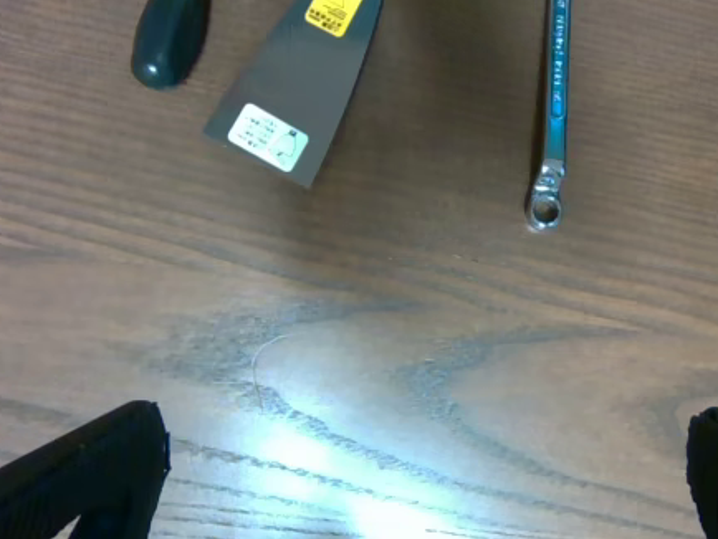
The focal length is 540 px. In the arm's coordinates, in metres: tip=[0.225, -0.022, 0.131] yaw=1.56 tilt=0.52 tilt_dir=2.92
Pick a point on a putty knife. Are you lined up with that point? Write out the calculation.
Putty knife: pixel (280, 113)
Spot straight below the gripper: (387, 339)
Offset right in the image ≈ -0.047 m
Offset up in the image ≈ 0.096 m
Image right, in the arm's axes = (cos(yaw), sin(yaw)) = (cos(1.56), sin(1.56)) = (0.011, 1.000)
Image up, in the arm's axes = (-sin(yaw), cos(yaw)) = (-1.000, 0.011)
Move = offset right × image right + offset up × image up = -0.047 × (0.011, 1.000) + 0.096 × (-1.000, 0.011) = (-0.097, -0.046) m
Target = tip + move = (0.225, -0.022) + (-0.097, -0.046) = (0.128, -0.068) m
Length of the move = √((-0.097)² + (-0.046)²) = 0.107 m
Lined up (within 0.02 m)? 0.107 ≥ 0.02, so no
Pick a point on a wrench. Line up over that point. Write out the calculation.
Wrench: pixel (545, 210)
Spot straight below the gripper: (387, 339)
Offset right in the image ≈ 0.069 m
Offset up in the image ≈ 0.059 m
Image right, in the arm's axes = (cos(yaw), sin(yaw)) = (cos(1.56), sin(1.56)) = (0.011, 1.000)
Image up, in the arm's axes = (-sin(yaw), cos(yaw)) = (-1.000, 0.011)
Move = offset right × image right + offset up × image up = 0.069 × (0.011, 1.000) + 0.059 × (-1.000, 0.011) = (-0.058, 0.070) m
Target = tip + move = (0.225, -0.022) + (-0.058, 0.070) = (0.167, 0.048) m
Length of the move = √((-0.058)² + 0.070²) = 0.091 m
Lined up to begin with (within 0.02 m)? 0.091 ≥ 0.02, so no
